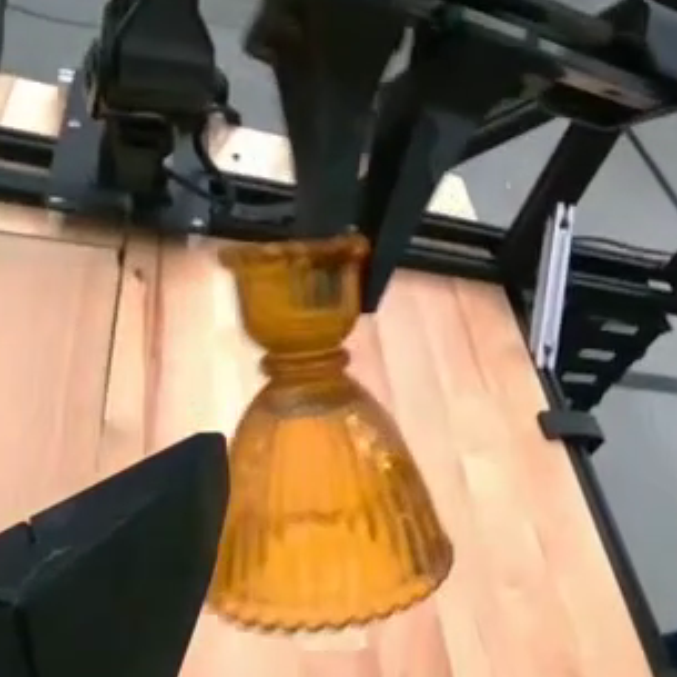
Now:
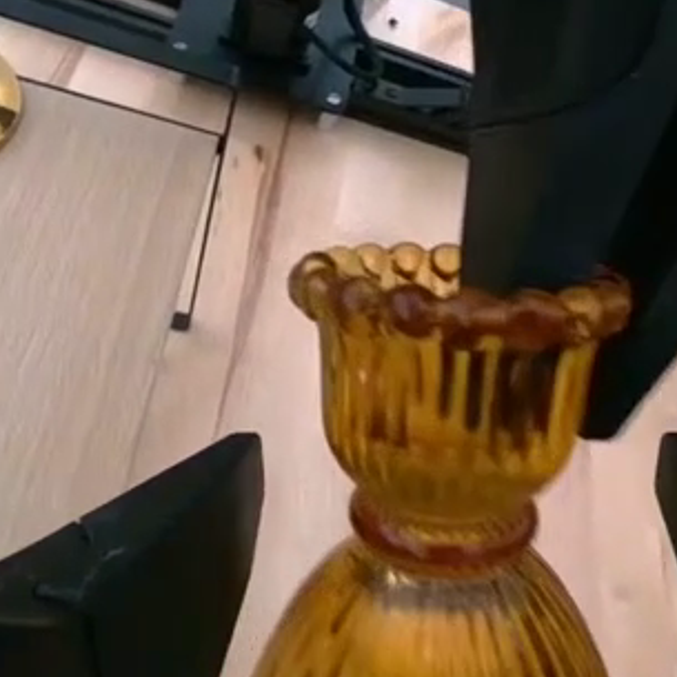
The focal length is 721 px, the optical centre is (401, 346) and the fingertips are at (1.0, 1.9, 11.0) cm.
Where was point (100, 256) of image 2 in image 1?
[41, 350]
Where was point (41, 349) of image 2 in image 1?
[6, 424]
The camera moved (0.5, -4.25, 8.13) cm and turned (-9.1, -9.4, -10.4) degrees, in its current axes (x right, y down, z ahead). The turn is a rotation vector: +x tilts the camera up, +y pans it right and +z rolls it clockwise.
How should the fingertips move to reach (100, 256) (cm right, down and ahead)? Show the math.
Match in image 1: (41, 350)
Lens distortion: small
Without the rotation = (41, 350) rotated by (9.1, 9.4, 10.4) degrees = (188, 186)
Parallax in x = 188 - 100 = 88 px
Pixels from centre = 188 - 401 = -213 px
Depth = (focal length * move right - pixels from centre * move ahead) / parallax = (721 * 0.5 - (-213) * 8.13) / 88 = (360.5 - (-1731.69)) / 88 = 2092.19 / 88 = 23.8 cm
Right of the camera = (x - centre x) * depth / focal length = (100 - 401) * 23.8 / 721 = -9.9 cm
Down from the camera = (y - centre y) * depth / focal length = (256 - 346) * 23.8 / 721 = -3.0 cm
Offset = (right, down, depth) - fingertips = (-9.9, -3.0, 23.8) - (1.0, 1.9, 11.0) = (-10.9, -4.9, 12.8) cm
Between the fingers? no
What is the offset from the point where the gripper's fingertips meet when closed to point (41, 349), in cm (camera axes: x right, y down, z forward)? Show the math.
Match in image 1: (6, 424)
Lens distortion: small
Without the rotation = (6, 424) rotated by (9.1, 9.4, 10.4) degrees = (150, 251)
Parallax in x = 150 - 41 = 109 px
Pixels from centre = 150 - 401 = -251 px
Depth = (focal length * move right - pixels from centre * move ahead) / parallax = (721 * 0.5 - (-251) * 8.13) / 109 = (360.5 - (-2040.63)) / 109 = 2401.13 / 109 = 22.0 cm
Right of the camera = (x - centre x) * depth / focal length = (41 - 401) * 22.0 / 721 = -11.0 cm
Down from the camera = (y - centre y) * depth / focal length = (349 - 346) * 22.0 / 721 = 0.1 cm
Offset = (right, down, depth) - fingertips = (-11.0, 0.1, 22.0) - (1.0, 1.9, 11.0) = (-12.0, -1.8, 11.0) cm
Between the fingers? no
